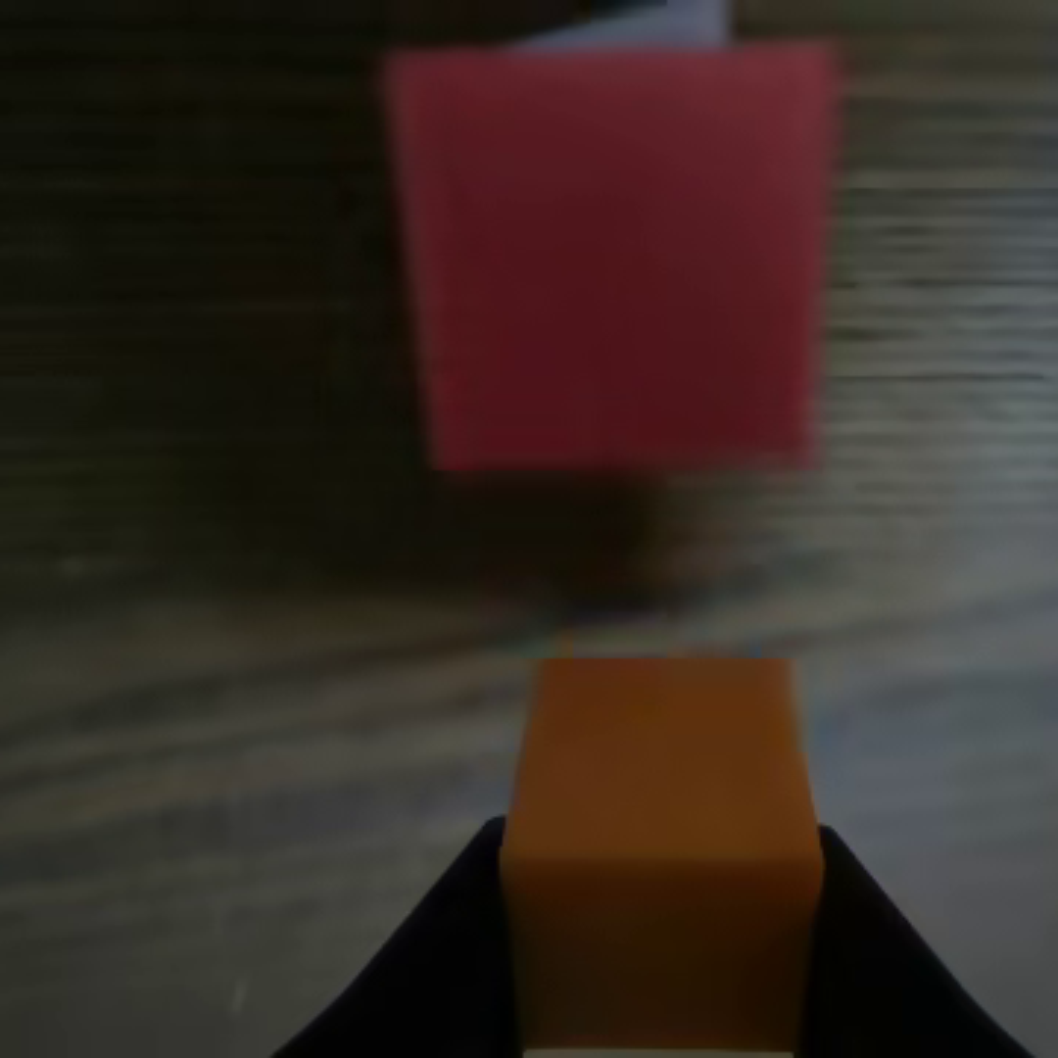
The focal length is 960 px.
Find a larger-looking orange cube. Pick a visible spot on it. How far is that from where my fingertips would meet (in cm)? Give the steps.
Where the fingertips would meet: pixel (648, 884), depth ≈ 9.6 cm
Larger-looking orange cube: pixel (662, 856), depth ≈ 7.7 cm
Ahead = object depth − fingertip depth = 7.7 − 9.6 = -1.9 cm
Right of the fingertips ≈ 0.1 cm
Down from the fingertips ≈ -1.0 cm
Total distance = √(ahead² + right² + down²) = √((-1.9)² + 0.1² + (-1.0)²) = 2.1 cm
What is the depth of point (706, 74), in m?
0.071
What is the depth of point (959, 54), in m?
0.100
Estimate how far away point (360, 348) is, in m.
0.112
